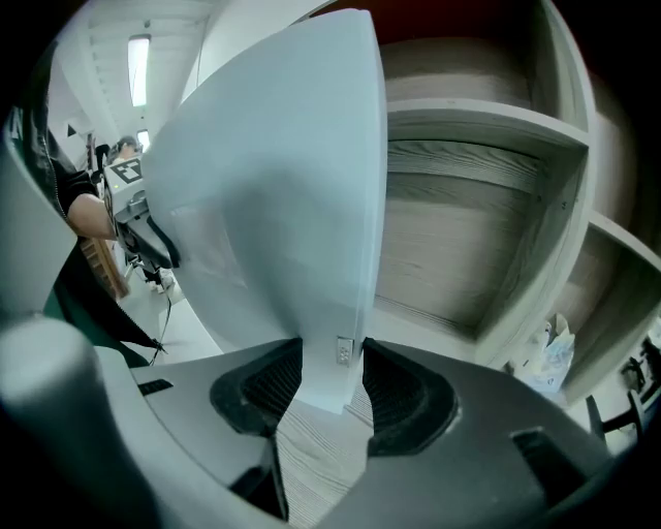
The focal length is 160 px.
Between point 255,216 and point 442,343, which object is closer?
point 255,216

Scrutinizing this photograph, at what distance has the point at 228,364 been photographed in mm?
64

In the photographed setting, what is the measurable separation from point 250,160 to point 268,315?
0.106 metres

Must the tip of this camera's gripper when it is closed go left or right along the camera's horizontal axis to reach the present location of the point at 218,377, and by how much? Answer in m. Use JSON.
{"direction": "left", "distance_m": 0.044}

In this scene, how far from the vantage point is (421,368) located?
6.2 cm

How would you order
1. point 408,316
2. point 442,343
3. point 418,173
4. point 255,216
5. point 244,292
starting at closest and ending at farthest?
1. point 255,216
2. point 244,292
3. point 418,173
4. point 442,343
5. point 408,316

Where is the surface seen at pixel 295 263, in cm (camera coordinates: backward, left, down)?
(-9.0, 2.1, 0.0)

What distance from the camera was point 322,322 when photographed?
97mm

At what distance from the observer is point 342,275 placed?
8.2 cm

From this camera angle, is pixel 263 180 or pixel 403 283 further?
pixel 403 283

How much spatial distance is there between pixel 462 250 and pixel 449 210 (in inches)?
2.93

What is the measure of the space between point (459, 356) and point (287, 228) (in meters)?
0.340

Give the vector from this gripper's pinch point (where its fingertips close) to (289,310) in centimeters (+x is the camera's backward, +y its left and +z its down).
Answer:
(0.4, 2.2, -2.1)

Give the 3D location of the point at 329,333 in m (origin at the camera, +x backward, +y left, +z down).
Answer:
(-0.097, 0.001, 0.045)

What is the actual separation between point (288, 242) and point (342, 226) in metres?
0.032

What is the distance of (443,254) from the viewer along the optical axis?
252mm

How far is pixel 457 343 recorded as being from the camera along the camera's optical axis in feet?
0.770

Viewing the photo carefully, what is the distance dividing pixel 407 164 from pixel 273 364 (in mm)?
305

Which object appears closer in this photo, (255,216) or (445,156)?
(255,216)

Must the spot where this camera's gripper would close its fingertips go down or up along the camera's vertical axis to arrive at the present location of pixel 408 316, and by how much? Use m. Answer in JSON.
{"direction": "down", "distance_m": 0.062}

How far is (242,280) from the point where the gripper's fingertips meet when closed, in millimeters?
73

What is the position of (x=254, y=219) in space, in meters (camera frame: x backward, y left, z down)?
(-0.088, 0.047, -0.027)

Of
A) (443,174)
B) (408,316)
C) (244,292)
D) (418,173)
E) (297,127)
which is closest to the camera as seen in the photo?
(297,127)

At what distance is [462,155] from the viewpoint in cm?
15.9

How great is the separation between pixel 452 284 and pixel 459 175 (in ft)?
0.647

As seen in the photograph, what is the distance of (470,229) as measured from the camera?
207 millimetres

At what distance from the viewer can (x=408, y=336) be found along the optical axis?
271 mm
